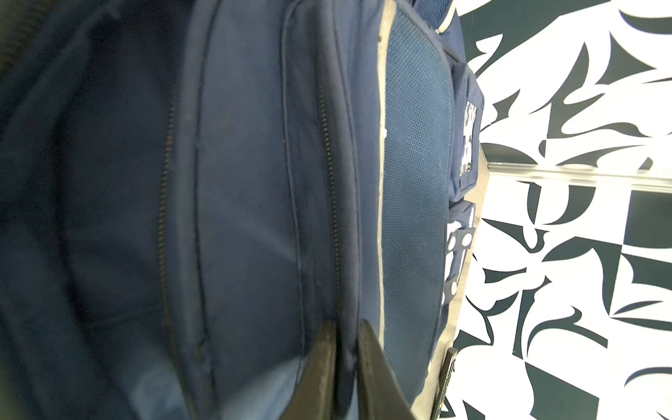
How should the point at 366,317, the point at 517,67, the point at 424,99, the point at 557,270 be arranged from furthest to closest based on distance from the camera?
the point at 557,270, the point at 517,67, the point at 424,99, the point at 366,317

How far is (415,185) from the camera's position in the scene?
0.15 m

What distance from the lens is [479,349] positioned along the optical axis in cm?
67.6

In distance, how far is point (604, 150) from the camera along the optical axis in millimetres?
514

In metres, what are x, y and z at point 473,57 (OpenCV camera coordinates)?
(0.239, -0.248, 0.397)

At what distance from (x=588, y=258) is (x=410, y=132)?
29.45 inches

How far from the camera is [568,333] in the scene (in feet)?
1.87

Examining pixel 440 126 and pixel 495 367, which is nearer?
pixel 440 126

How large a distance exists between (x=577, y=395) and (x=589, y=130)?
1.847 feet

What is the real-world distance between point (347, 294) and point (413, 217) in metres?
0.09

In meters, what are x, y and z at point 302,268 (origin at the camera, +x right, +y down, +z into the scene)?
(-0.014, 0.023, 0.099)

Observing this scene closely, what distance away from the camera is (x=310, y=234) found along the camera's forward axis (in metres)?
0.09

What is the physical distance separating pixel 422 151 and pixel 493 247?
0.71m

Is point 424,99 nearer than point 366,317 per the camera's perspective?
No

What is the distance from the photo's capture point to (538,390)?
1.914 feet

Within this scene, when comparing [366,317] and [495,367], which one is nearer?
[366,317]

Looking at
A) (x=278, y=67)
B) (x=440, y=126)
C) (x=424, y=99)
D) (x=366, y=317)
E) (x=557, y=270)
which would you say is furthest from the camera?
(x=557, y=270)

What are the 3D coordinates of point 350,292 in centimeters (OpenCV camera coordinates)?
(0.5, 2.8, 8.8)

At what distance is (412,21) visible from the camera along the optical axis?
0.388 feet

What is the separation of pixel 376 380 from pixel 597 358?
31.54 inches

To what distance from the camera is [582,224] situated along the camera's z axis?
594 mm

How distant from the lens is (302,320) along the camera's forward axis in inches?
4.02
